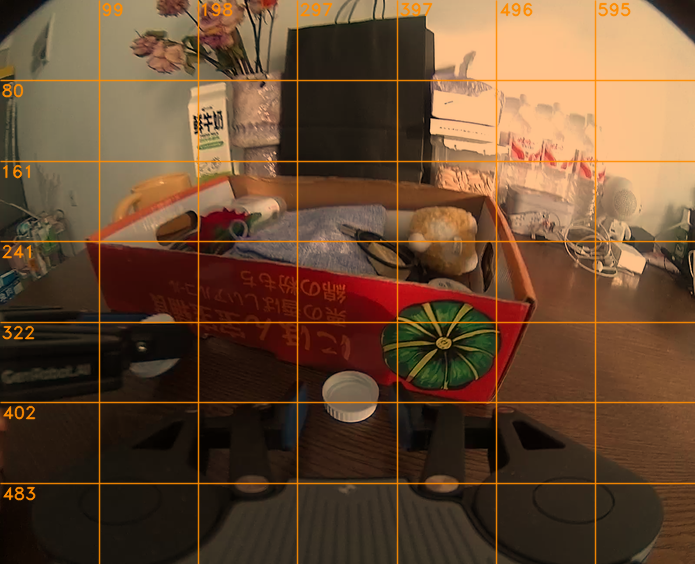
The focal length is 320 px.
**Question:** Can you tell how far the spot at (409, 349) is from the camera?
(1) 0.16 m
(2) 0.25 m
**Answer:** 1

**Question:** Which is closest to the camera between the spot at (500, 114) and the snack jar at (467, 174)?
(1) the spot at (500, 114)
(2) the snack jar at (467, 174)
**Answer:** 1

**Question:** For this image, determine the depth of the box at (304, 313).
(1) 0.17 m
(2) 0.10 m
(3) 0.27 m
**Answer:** 1

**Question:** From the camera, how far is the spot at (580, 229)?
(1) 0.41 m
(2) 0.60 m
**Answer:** 1

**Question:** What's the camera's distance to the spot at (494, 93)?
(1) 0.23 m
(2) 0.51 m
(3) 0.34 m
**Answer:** 3

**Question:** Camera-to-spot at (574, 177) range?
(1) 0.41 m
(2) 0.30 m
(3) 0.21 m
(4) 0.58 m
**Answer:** 1

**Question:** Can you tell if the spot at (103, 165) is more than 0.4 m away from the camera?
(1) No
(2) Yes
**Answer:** 2

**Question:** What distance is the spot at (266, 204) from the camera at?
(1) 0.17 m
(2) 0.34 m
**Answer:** 2

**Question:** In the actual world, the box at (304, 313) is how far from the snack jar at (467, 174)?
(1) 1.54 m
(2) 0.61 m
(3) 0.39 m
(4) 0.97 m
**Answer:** 3

